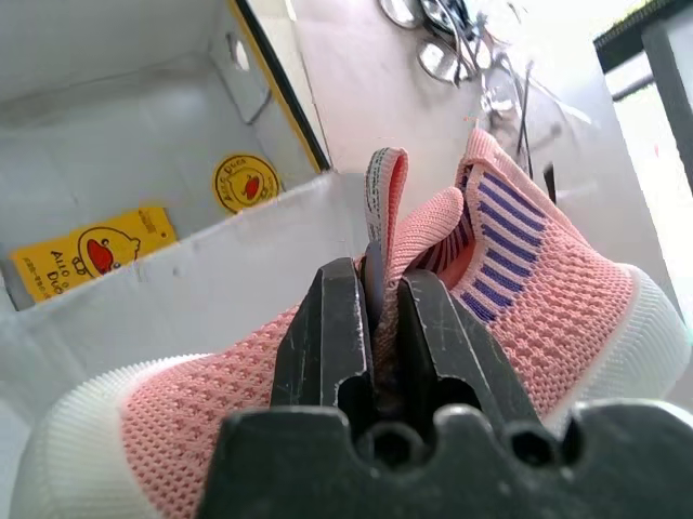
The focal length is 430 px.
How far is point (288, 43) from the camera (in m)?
0.33
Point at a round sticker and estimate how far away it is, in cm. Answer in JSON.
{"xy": [246, 183], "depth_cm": 28.6}
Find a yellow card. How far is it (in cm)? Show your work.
Pixel: (56, 265)
Edges: (86, 227), (102, 274)
Apparent size = sqrt((102 - 86)^2 + (274 - 227)^2) = 50 px
Actual size ≈ 2.8 cm
Depth = focal length * actual size / apparent size = 430 * 2.8 / 50 = 24.1 cm
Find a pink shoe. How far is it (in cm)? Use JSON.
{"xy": [586, 329], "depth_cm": 9.9}
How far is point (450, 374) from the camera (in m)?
0.06
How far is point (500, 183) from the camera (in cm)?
12.5
